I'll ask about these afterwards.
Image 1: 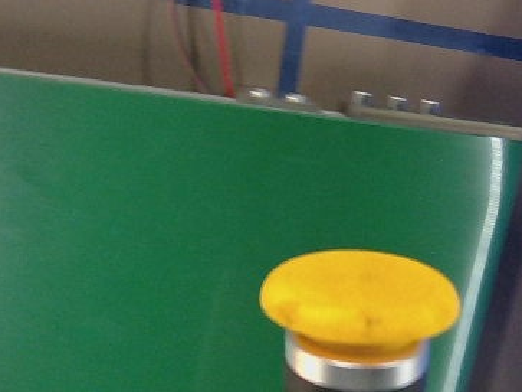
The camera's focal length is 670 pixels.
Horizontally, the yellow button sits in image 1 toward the right.
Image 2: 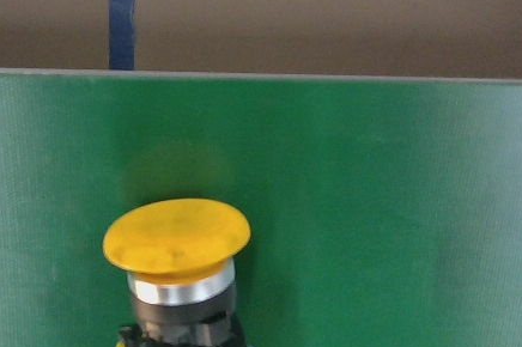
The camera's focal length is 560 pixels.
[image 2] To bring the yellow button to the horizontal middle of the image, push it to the right.
